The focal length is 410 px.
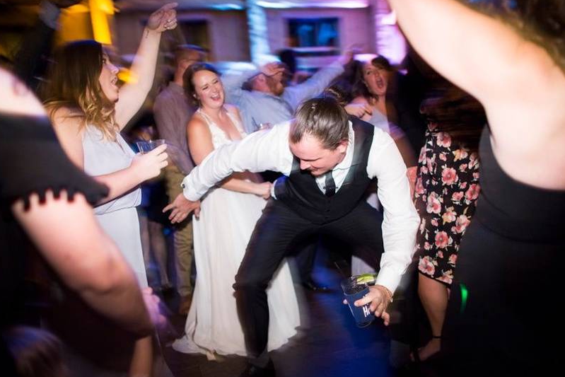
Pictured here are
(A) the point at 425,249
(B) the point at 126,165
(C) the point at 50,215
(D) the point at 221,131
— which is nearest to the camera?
(C) the point at 50,215

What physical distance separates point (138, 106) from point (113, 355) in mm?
1114

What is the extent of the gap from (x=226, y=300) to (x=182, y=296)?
83 cm

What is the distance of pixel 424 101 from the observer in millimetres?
2174

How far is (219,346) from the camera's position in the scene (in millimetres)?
2359

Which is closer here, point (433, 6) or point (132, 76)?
point (433, 6)

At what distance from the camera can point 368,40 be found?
960 centimetres

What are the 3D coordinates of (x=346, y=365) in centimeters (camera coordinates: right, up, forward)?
(34, -95, 220)

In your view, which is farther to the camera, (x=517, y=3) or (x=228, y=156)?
(x=228, y=156)

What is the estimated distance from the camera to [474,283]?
3.55 ft

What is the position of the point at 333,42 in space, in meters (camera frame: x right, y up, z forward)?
(1.19, 3.40, 9.61)

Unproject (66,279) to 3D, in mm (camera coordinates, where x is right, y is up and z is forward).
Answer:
(-400, -168, 766)

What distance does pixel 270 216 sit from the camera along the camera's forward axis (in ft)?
6.98

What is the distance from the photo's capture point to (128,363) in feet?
4.53

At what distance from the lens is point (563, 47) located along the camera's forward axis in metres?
0.86

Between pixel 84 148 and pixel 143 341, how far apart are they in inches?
30.1

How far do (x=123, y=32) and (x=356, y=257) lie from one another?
284 inches

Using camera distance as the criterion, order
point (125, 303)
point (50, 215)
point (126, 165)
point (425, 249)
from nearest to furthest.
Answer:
1. point (50, 215)
2. point (125, 303)
3. point (126, 165)
4. point (425, 249)

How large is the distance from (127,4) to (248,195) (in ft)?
23.3

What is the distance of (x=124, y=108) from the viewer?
1954mm

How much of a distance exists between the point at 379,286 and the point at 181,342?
1.41 meters

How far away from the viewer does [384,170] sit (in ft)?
6.29

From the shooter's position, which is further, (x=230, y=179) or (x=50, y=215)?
(x=230, y=179)
